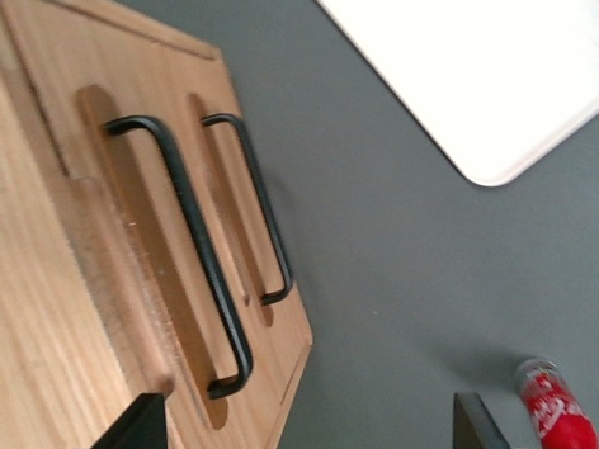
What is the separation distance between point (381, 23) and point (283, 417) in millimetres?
389

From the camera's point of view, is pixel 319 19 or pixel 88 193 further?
pixel 319 19

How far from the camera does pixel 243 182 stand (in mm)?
463

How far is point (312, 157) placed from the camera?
0.54 metres

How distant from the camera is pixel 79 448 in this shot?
0.25 metres

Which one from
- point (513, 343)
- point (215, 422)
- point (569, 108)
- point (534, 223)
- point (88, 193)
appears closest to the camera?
point (88, 193)

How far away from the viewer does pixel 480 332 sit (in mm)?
546

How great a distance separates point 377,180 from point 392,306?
0.482 ft

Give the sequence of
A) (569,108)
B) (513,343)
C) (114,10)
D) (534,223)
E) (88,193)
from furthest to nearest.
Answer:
(513,343) → (534,223) → (569,108) → (114,10) → (88,193)

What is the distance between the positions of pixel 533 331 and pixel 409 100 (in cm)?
29.5

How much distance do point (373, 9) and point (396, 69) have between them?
6.2 cm

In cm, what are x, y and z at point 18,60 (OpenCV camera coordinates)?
(-12.4, -7.3, 22.6)

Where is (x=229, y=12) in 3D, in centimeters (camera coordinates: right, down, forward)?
(-7.2, -22.0, 51.4)

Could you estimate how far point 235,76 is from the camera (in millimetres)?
529

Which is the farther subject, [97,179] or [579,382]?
[579,382]

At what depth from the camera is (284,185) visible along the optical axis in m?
0.55

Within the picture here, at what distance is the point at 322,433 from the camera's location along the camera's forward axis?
2.009 ft

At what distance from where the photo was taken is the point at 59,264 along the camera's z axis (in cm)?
22.8

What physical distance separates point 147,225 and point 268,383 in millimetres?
190

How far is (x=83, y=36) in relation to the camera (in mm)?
280

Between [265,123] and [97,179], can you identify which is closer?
[97,179]

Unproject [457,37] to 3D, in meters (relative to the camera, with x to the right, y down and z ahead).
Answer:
(0.158, -0.187, 0.479)

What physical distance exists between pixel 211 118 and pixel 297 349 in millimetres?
250
